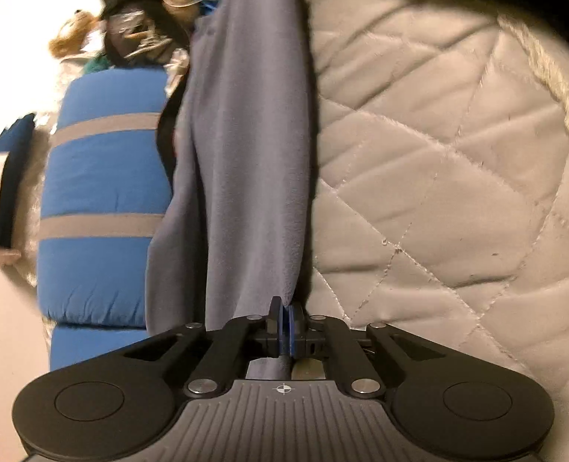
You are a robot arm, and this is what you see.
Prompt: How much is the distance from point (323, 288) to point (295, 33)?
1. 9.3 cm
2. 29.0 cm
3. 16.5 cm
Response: 3

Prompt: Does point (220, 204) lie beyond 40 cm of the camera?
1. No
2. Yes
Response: 1

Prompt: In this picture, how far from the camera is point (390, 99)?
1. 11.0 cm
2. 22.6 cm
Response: 1

